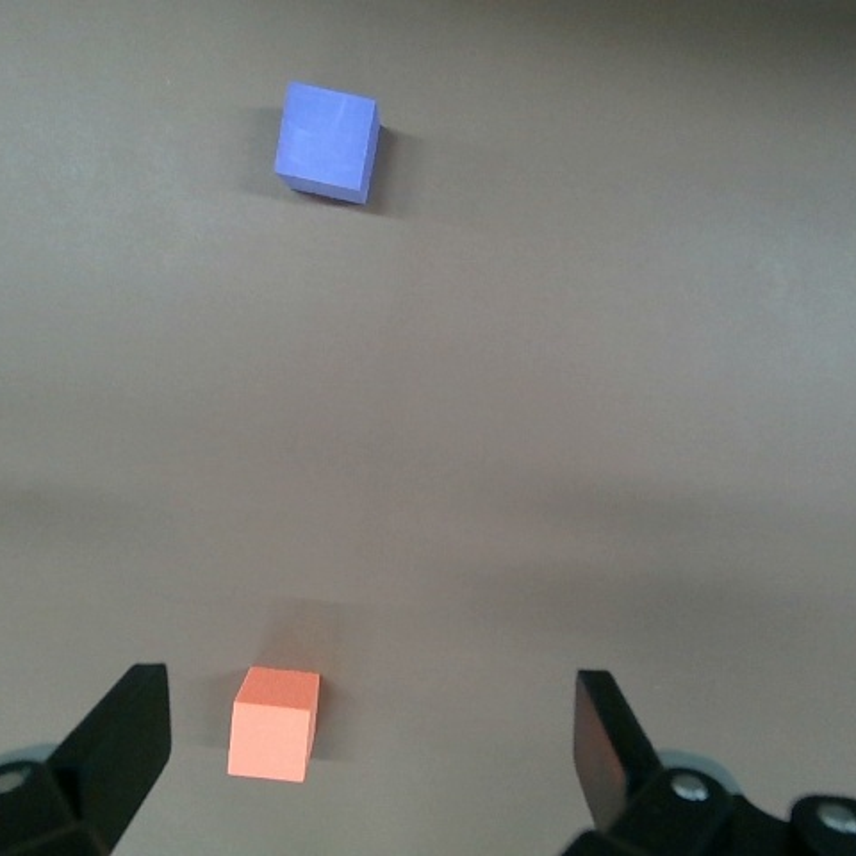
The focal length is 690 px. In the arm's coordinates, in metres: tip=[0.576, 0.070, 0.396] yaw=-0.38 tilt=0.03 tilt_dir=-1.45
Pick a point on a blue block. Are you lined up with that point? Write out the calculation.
Blue block: at (330, 129)
Going straight down, the gripper lands at: (398, 435)
Error right in the picture ≈ -0.042 m
Error up in the picture ≈ 0.218 m
Picture right, in the arm's axes = (cos(yaw), sin(yaw)) = (cos(-0.38), sin(-0.38)) = (0.929, -0.371)
Picture up, in the arm's axes = (-sin(yaw), cos(yaw)) = (0.371, 0.929)
Move = error right · picture right + error up · picture up = -0.042 · (0.929, -0.371) + 0.218 · (0.371, 0.929) = (0.042, 0.218) m
Target = tip + move = (0.576, 0.070) + (0.042, 0.218) = (0.618, 0.288) m
Length of the move = √(0.042² + 0.218²) = 0.222 m
Lined up (within 0.02 m)? 0.222 ≥ 0.02, so no
